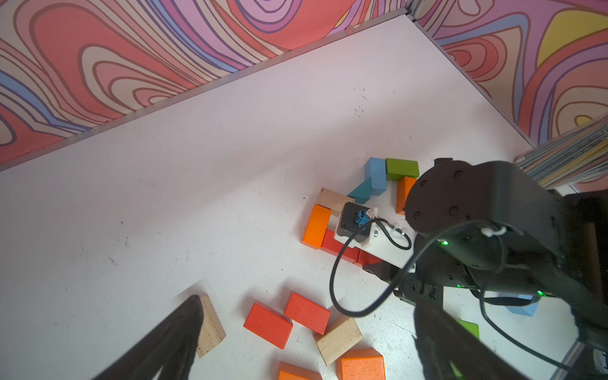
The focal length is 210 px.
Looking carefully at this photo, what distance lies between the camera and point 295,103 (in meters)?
0.440

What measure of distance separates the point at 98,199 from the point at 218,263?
21.4 cm

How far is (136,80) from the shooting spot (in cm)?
36.8

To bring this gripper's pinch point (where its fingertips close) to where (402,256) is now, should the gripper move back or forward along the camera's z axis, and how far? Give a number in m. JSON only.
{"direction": "forward", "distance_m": 0.145}

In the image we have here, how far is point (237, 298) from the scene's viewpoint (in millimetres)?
308

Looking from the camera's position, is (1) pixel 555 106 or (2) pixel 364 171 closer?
(2) pixel 364 171

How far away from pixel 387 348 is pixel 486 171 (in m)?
0.287

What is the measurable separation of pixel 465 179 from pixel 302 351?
0.290 meters

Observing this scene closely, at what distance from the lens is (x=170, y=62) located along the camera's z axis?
378mm

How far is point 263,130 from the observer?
40.8cm

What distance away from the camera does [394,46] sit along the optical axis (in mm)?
534

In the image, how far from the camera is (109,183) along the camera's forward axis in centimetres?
34.1

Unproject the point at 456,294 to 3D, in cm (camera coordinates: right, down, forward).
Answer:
(24.8, 16.6, 34.7)

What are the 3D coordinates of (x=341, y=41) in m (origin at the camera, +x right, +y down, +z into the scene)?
(0.088, -0.331, 0.518)

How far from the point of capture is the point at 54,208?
12.57 inches

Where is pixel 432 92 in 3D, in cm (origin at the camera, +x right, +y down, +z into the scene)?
(29.6, -20.4, 49.4)

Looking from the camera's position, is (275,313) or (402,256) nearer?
(402,256)

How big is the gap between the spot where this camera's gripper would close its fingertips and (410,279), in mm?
181

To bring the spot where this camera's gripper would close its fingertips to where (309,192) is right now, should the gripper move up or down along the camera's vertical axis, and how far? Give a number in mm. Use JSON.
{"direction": "up", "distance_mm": 40}

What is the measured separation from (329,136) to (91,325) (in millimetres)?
446

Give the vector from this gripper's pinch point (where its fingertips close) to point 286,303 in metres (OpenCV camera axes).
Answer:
(-0.028, 0.111, 0.218)

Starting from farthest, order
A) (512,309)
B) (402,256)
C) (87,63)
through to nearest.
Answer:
(512,309) → (87,63) → (402,256)

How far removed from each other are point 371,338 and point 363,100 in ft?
1.354

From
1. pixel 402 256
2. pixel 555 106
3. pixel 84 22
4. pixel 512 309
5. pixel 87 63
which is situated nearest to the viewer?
pixel 402 256

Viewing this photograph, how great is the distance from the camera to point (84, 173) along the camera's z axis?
34.2cm

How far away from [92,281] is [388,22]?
2.584 ft

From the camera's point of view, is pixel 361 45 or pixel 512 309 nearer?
pixel 512 309
